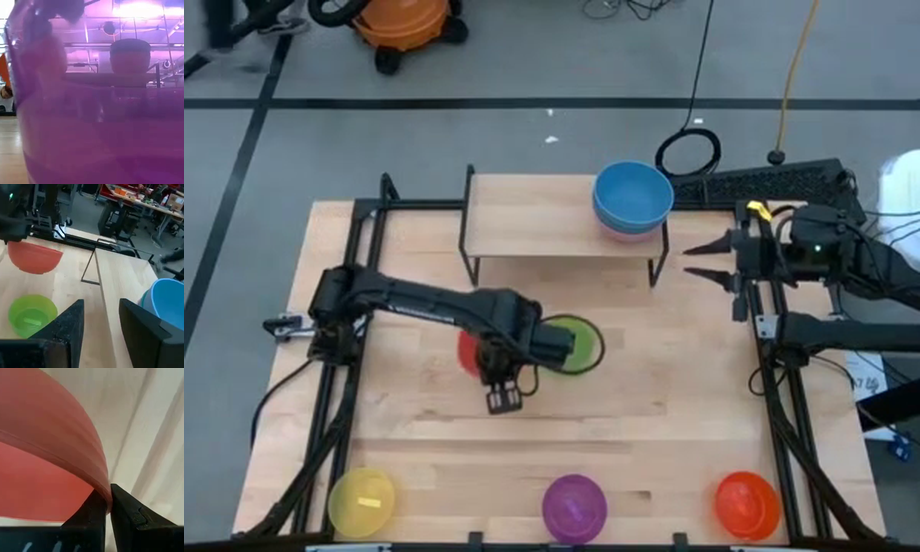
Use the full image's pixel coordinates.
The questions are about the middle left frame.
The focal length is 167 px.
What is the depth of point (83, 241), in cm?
81.6
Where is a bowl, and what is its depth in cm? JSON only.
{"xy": [34, 256], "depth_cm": 38.9}
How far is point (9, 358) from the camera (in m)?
0.04
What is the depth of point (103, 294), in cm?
38.3
